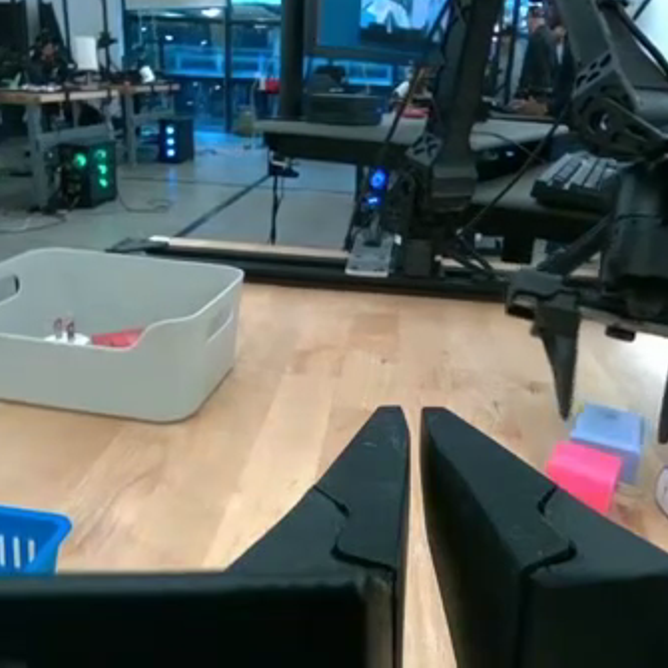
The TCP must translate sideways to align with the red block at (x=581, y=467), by 5.3 in to the right.
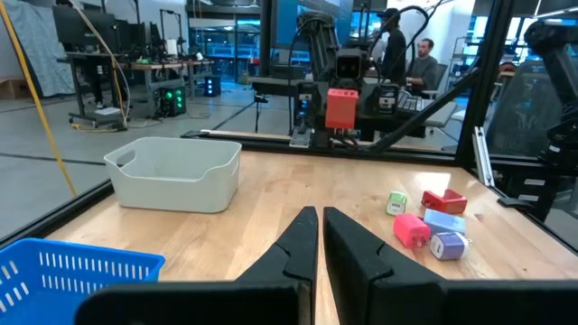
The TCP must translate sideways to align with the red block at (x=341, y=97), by 2.8 in to the right.
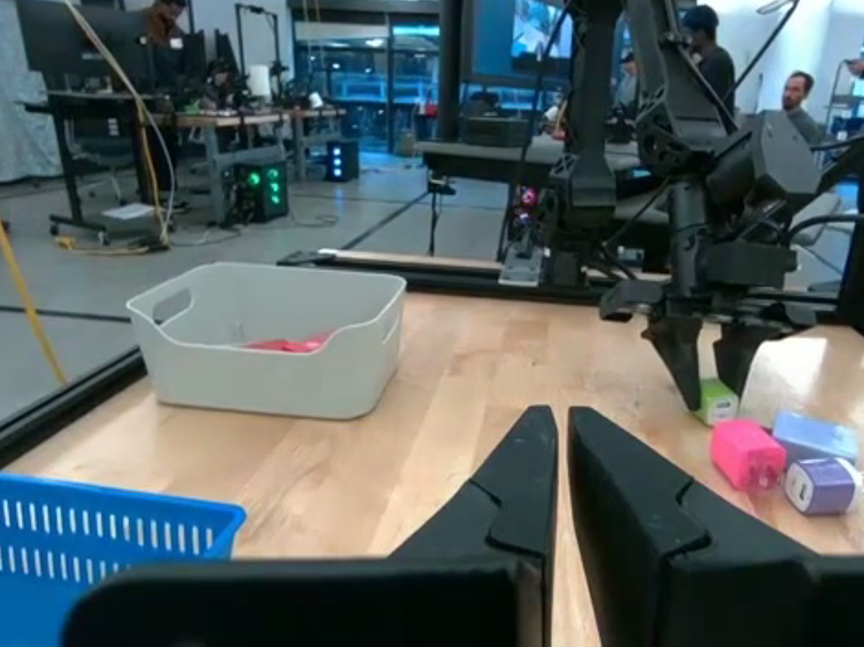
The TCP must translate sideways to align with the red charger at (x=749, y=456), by 6.4 in to the right.
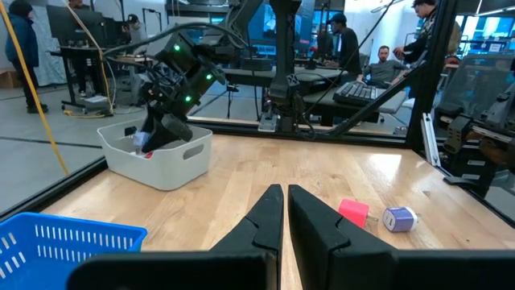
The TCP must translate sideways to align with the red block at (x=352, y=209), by 5.2 in to the right.
